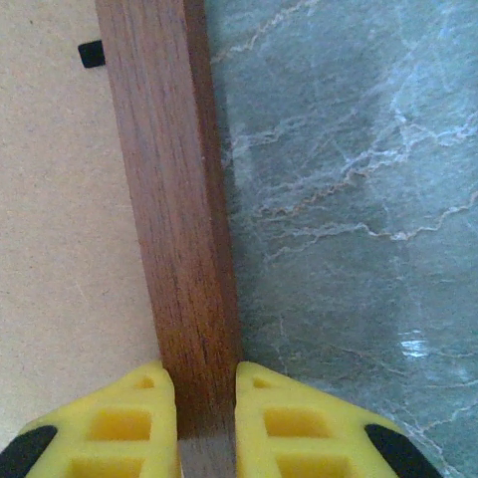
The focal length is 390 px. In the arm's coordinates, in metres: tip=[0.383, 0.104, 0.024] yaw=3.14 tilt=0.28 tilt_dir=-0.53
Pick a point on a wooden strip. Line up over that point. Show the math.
Wooden strip: at (155, 39)
Where the gripper would land: (210, 382)
Gap right in the picture ≈ -0.008 m
Gap up in the picture ≈ 0.074 m
Picture right, in the arm's axes = (cos(yaw), sin(yaw)) = (cos(3.14), sin(3.14)) = (-1.000, 0.002)
Picture up, in the arm's axes = (-sin(yaw), cos(yaw)) = (-0.002, -1.000)
Move = gap right · picture right + gap up · picture up = -0.008 · (-1.000, 0.002) + 0.074 · (-0.002, -1.000) = (0.008, -0.074) m
Target = tip + move = (0.383, 0.104) + (0.008, -0.074) = (0.391, 0.030) m
Length of the move = √(0.008² + (-0.074)²) = 0.074 m
Lined up before the move (within 0.02 m)? 0.074 ≥ 0.02, so no
